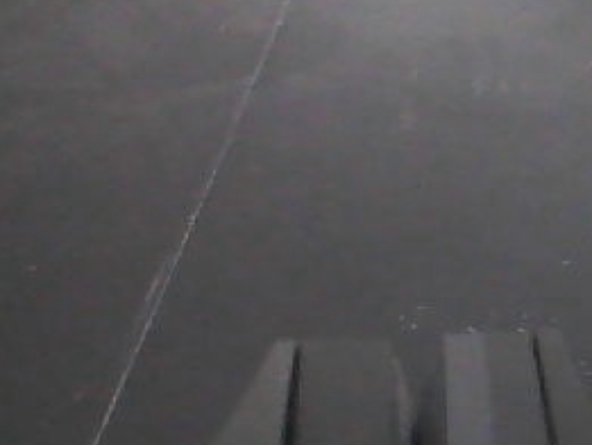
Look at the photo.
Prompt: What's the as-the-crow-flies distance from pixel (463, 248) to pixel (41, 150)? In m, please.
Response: ~0.165 m

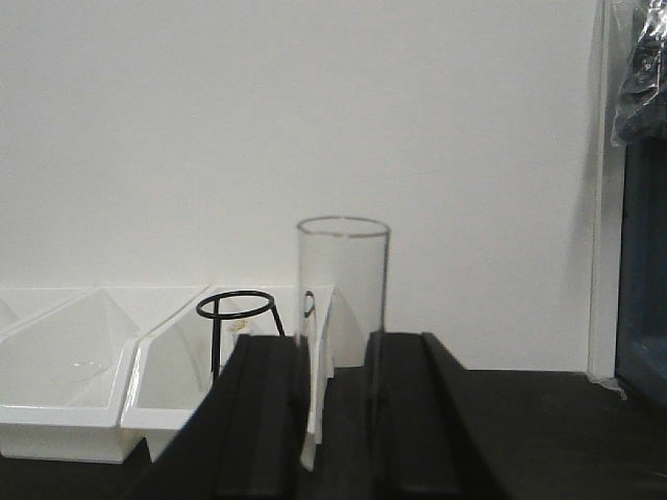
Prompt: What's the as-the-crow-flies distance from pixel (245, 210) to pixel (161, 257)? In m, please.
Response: ~0.133 m

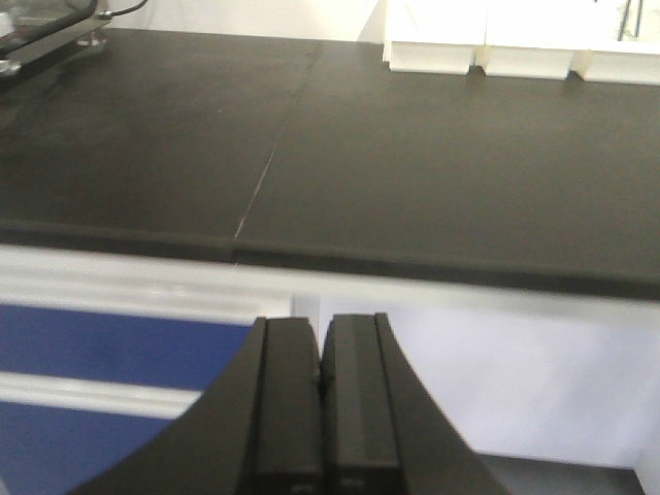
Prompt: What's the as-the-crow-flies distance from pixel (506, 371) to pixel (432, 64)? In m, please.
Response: ~0.571 m

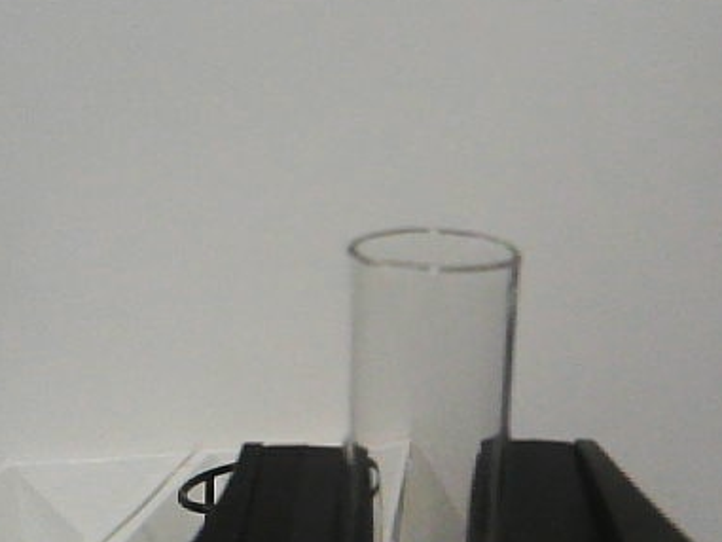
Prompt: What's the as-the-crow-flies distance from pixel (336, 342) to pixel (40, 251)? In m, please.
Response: ~0.236 m

